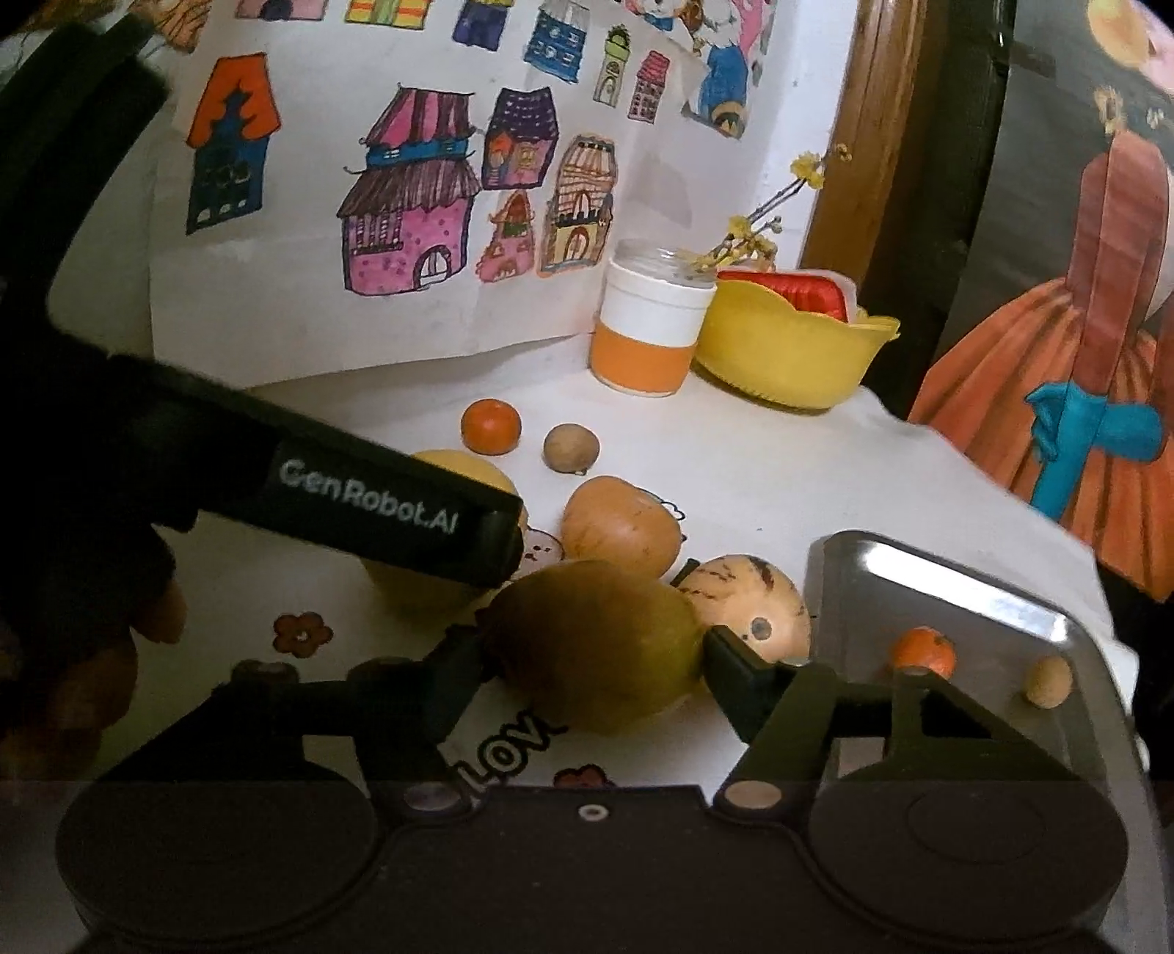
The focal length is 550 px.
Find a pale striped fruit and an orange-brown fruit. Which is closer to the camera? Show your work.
Pale striped fruit: pixel (756, 609), depth ≈ 17.0 cm
Orange-brown fruit: pixel (621, 525), depth ≈ 20.6 cm
Comparison: 17.0 < 20.6
Closer: pale striped fruit
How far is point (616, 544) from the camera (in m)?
0.204
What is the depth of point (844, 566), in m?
0.263
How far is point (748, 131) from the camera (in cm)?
45.2
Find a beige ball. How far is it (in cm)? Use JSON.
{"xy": [1048, 679], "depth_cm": 18.6}
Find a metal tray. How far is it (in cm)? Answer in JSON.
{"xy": [954, 580], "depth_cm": 26.0}
